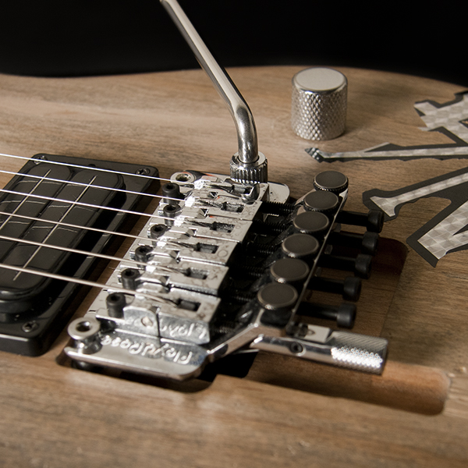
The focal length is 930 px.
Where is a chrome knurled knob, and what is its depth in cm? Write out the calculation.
Location: (319, 103)
Edges: (317, 139), (320, 67)
Size in pixels = sqrt((320 - 317)^2 + (139 - 67)^2) = 72 px
Physical size: about 2.4 cm
Distance from the camera = focal length * physical size / size in pixels = 930 * 2.4 / 72 = 31.0 cm
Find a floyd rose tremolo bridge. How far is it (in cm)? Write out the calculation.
Location: (229, 281)
Edges: (70, 325), (374, 243)
Size in pixels = sqrt((374 - 70)^2 + (325 - 243)^2) = 315 px
Physical size: about 8.2 cm
Distance from the camera = focal length * physical size / size in pixels = 930 * 8.2 / 315 = 24.2 cm
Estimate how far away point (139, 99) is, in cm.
35.0
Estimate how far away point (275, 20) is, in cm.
38.5
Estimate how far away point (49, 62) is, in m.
0.395
